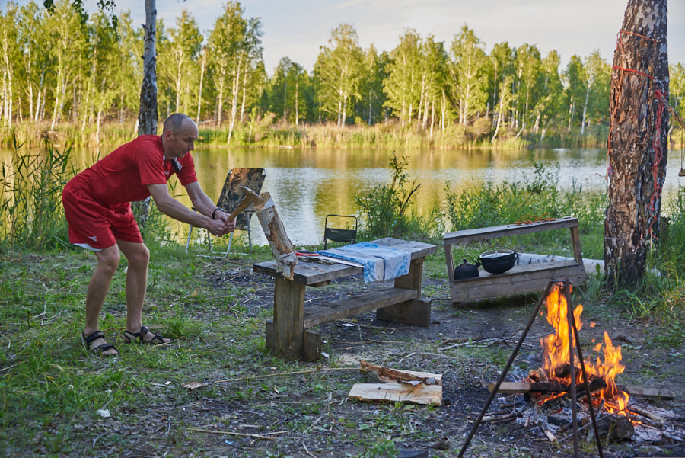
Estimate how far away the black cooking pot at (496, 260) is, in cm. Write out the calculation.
Endpoints: (479, 259), (518, 254)
Physical size ≈ 32.8 cm
Apparent size = √((518 - 479)² + (259 - 254)²) = 39 px
Focal length ≈ 580 px
Distance = focal length × physical size / apparent size = 580 × 32.8 / 39 = 487.8 cm
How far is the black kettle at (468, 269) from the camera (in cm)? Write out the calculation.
Endpoints: (453, 270), (478, 270)
Physical size ≈ 21.2 cm
Apparent size = 478 - 453 = 25 px
Distance = focal length × physical size / apparent size = 580 × 21.2 / 25 = 491.8 cm
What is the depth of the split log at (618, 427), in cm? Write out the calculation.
Endpoints: (597, 427), (634, 427)
Physical size ≈ 15.7 cm
Apparent size = 634 - 597 = 37 px
Distance = focal length × physical size / apparent size = 580 × 15.7 / 37 = 246.1 cm
